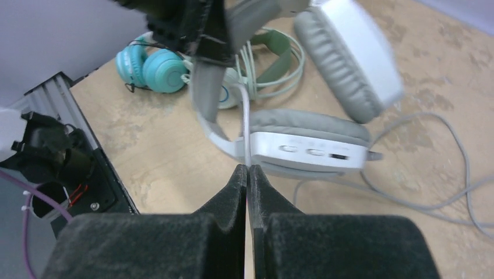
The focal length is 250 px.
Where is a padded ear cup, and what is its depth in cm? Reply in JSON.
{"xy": [287, 121], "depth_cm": 19.5}
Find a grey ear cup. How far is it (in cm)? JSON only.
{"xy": [330, 54], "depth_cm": 18.9}
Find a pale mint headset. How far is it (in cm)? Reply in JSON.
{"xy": [153, 72], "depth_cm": 47.3}
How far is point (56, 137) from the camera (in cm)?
37.8
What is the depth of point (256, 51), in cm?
54.6
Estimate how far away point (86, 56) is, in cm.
61.9
